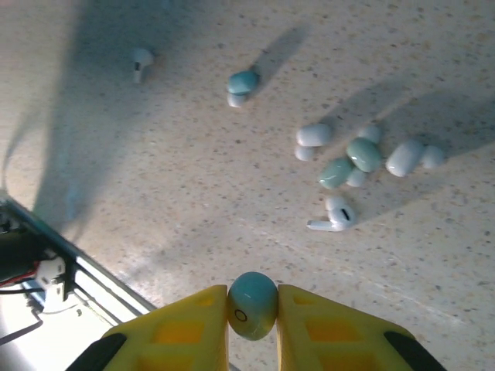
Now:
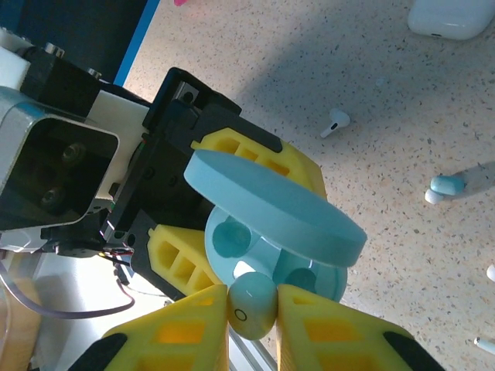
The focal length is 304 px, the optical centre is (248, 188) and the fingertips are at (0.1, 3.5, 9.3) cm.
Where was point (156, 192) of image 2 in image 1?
out of view
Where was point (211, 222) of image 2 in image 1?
out of view
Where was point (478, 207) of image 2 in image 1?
[275, 94]
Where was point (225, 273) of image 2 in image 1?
out of view
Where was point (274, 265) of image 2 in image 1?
out of view
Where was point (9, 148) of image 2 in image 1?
out of view
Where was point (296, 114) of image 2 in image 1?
[113, 70]
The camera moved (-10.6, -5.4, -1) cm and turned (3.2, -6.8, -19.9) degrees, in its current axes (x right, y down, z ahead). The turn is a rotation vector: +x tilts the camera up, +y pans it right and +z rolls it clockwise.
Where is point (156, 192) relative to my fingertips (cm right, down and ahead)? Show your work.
In image 1: out of view, so can't triangulate
Depth by eye ≈ 15.1 cm
Right of the camera = (x − centre x) × depth / focal length = (156 − 248) × 15.1 / 304 = -4.6 cm
Down from the camera = (y − centre y) × depth / focal length = (192 − 188) × 15.1 / 304 = 0.2 cm
From the fingertips = (right, down, depth) − fingertips = (-4.6, 0.2, 15.1) − (0.1, 3.5, 9.3) = (-4.7, -3.3, 5.8) cm
Would closing now pinch that exact spot? no
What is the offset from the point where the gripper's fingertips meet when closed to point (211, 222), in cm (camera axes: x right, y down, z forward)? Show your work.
In image 1: out of view, so can't triangulate
Depth by eye ≈ 12.5 cm
Right of the camera = (x − centre x) × depth / focal length = (211 − 248) × 12.5 / 304 = -1.5 cm
Down from the camera = (y − centre y) × depth / focal length = (222 − 188) × 12.5 / 304 = 1.4 cm
From the fingertips = (right, down, depth) − fingertips = (-1.5, 1.4, 12.5) − (0.1, 3.5, 9.3) = (-1.6, -2.1, 3.2) cm
Would closing now pinch that exact spot? no
